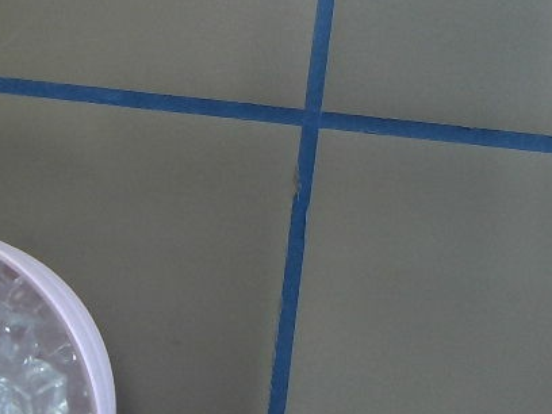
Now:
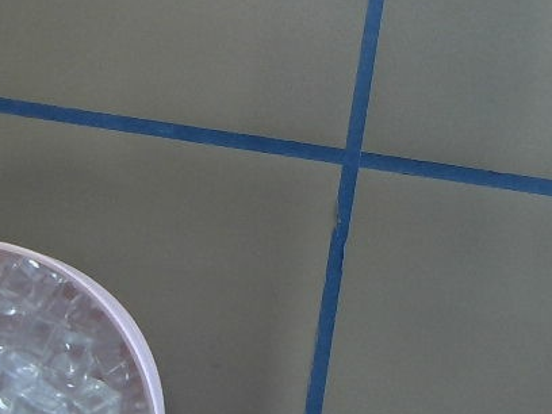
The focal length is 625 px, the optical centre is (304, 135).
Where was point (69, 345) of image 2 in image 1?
[9, 328]
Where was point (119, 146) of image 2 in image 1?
[64, 116]
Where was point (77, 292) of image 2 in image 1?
[16, 272]
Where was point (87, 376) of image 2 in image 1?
[31, 359]
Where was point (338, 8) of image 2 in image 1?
out of view
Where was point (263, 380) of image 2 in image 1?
[225, 356]
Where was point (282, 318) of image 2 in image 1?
[243, 290]
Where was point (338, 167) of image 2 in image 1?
[298, 128]
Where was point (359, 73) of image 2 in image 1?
[316, 28]
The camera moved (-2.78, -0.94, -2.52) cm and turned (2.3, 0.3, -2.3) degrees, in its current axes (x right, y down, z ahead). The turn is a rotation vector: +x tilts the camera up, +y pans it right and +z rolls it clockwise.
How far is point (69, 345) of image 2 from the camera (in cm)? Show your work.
Same point in image 1: (9, 328)
Lens distortion: small
Without the rotation = (9, 328) rotated by (-2.3, -0.3, 2.3) degrees = (-7, 344)
Shift in x = -7 − 69 = -76 px
Pixels from centre = -7 − 304 = -311 px
Depth = (focal length × move right − pixels from centre × move ahead) / shift = (625 × (-2.78) − (-311) × (-2.52)) / (-76) = (-1737.5 − 783.72) / (-76) = -2521.22 / (-76) = 33.2 cm
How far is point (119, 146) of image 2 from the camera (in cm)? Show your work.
Same point in image 1: (64, 116)
Lens distortion: small
Without the rotation = (64, 116) rotated by (-2.3, -0.3, 2.3) degrees = (61, 131)
Shift in x = 61 − 119 = -58 px
Pixels from centre = 61 − 304 = -243 px
Depth = (focal length × move right − pixels from centre × move ahead) / shift = (625 × (-2.78) − (-243) × (-2.52)) / (-58) = (-1737.5 − 612.36) / (-58) = -2349.86 / (-58) = 40.5 cm
